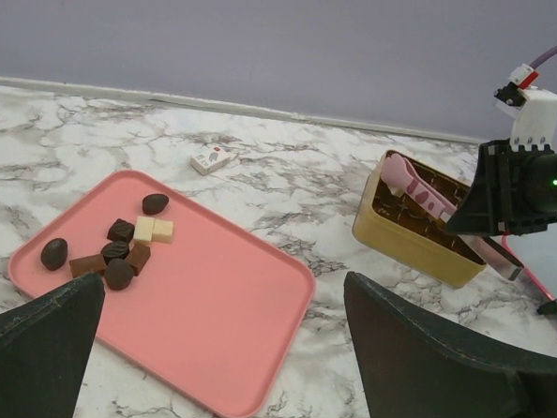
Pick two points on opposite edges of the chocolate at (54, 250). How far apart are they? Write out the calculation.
True size ≈ 3.4 cm
Edges: (54, 238), (54, 270)
Size in pixels = 270 - 238 = 32 px
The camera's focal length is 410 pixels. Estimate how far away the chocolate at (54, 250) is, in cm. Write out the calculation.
Depth = focal length · true size / size in pixels = 410 · 3.4 / 32 = 43.6 cm
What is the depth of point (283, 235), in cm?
56.7
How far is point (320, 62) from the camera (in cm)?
71.8
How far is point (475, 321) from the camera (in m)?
0.557
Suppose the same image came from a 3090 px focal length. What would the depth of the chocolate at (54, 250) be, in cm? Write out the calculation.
Depth = focal length · true size / size in pixels = 3090 · 3.4 / 32 = 328.3 cm
